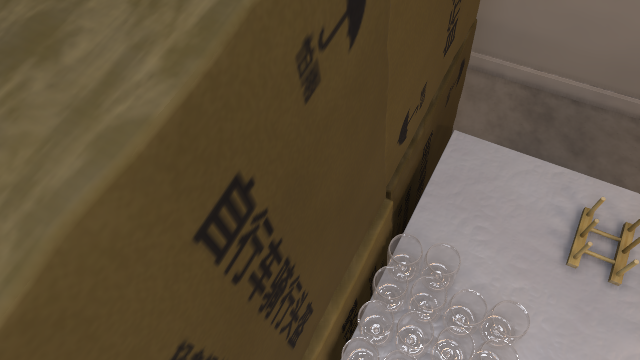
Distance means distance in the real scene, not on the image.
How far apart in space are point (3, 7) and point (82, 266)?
0.208m

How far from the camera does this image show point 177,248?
0.335 metres

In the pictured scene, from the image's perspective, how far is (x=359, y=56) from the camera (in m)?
0.527

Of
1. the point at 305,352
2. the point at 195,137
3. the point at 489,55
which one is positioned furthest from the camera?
the point at 489,55

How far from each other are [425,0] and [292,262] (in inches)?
17.60

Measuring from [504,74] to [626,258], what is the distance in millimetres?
1355

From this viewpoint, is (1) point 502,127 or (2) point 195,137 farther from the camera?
(1) point 502,127

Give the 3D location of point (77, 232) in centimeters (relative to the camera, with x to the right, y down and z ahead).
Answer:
(-12.8, 2.8, 24.8)

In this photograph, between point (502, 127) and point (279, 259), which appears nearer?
point (279, 259)

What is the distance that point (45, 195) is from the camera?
0.250 metres

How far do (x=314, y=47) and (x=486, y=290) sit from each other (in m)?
0.738

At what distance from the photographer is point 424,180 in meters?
1.450

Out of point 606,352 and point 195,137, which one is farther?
point 606,352

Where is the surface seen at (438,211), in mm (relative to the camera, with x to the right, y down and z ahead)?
(269, 71, 1064)

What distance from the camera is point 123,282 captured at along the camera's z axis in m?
0.294

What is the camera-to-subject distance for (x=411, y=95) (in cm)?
88.0

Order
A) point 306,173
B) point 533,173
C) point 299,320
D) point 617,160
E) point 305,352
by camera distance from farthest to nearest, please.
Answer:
point 617,160 → point 533,173 → point 305,352 → point 299,320 → point 306,173

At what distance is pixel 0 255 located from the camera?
235mm

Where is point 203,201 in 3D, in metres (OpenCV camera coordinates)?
(-0.085, 0.016, 0.343)

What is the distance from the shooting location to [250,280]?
19.02 inches

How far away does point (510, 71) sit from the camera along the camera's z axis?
209.7cm

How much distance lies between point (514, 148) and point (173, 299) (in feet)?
6.152

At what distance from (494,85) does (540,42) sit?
0.280 m
